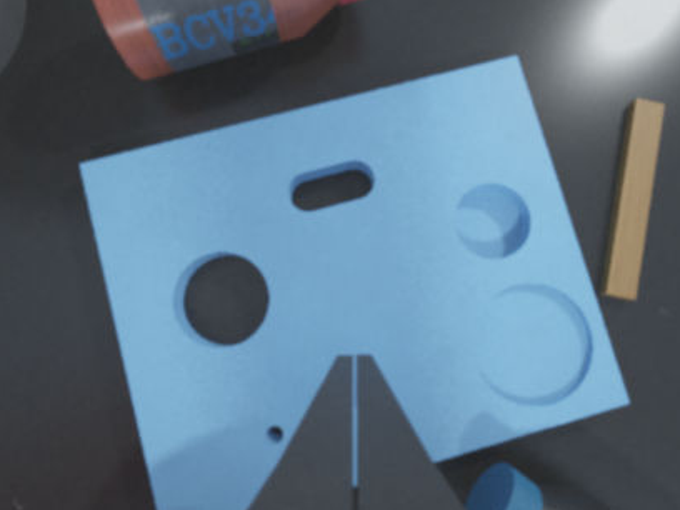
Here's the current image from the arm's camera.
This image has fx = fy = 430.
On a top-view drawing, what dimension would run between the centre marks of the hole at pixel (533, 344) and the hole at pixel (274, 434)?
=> About 0.120 m
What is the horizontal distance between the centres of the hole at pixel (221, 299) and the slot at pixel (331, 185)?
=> About 0.070 m
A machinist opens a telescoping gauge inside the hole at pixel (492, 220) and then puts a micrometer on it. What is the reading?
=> About 0.035 m
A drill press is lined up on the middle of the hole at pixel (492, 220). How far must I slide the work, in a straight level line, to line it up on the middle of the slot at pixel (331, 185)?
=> About 0.075 m
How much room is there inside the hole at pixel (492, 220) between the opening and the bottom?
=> About 0.010 m
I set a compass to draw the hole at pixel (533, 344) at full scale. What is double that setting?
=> About 0.054 m
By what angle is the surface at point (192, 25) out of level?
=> About 57 deg
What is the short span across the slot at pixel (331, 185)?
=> About 0.018 m
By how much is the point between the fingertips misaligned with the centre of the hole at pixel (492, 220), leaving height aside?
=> About 0.088 m
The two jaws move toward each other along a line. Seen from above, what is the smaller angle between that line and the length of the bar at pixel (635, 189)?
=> About 77 deg
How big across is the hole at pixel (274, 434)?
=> About 0.008 m
